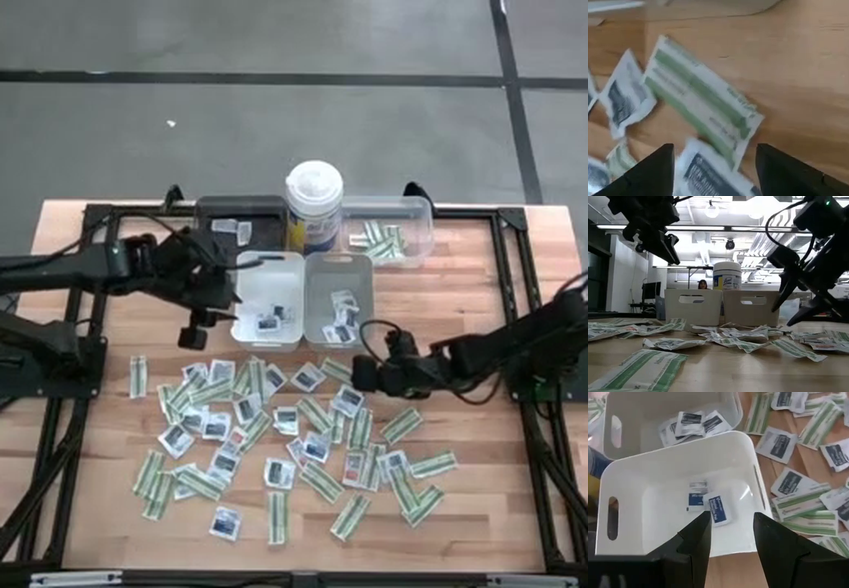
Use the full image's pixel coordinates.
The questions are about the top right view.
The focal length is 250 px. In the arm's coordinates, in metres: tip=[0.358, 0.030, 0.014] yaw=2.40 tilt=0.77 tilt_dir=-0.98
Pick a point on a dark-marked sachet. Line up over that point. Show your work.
Dark-marked sachet: pixel (713, 190)
Going straight down, the gripper lands at: (741, 142)
Gap right in the image ≈ -0.015 m
Gap up in the image ≈ -0.031 m
Image right, in the arm's axes = (cos(yaw), sin(yaw)) = (cos(2.40), sin(2.40)) = (-0.737, 0.675)
Image up, in the arm's axes = (-sin(yaw), cos(yaw)) = (-0.675, -0.737)
Move = gap right × image right + gap up × image up = -0.015 × (-0.737, 0.675) + (-0.031) × (-0.675, -0.737) = (0.032, 0.013) m
New position = tip + move = (0.358, 0.030) + (0.032, 0.013) = (0.390, 0.043) m
Length of the move = √(0.032² + 0.013²) = 0.035 m
Lined up to begin with (within 0.02 m)? 0.035 ≥ 0.02, so no
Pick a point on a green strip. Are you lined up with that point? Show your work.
Green strip: pixel (702, 104)
Going straight down, the gripper lands at: (741, 142)
Gap right in the image ≈ -0.027 m
Gap up in the image ≈ 0.016 m
Image right, in the arm's axes = (cos(yaw), sin(yaw)) = (cos(2.40), sin(2.40)) = (-0.737, 0.675)
Image up, in the arm's axes = (-sin(yaw), cos(yaw)) = (-0.675, -0.737)
Move = gap right × image right + gap up × image up = -0.027 × (-0.737, 0.675) + 0.016 × (-0.675, -0.737) = (0.009, -0.030) m
New position = tip + move = (0.358, 0.030) + (0.009, -0.030) = (0.367, 0.000) m
Length of the move = √(0.009² + (-0.030)²) = 0.031 m
Lined up (within 0.02 m)? 0.031 ≥ 0.02, so no
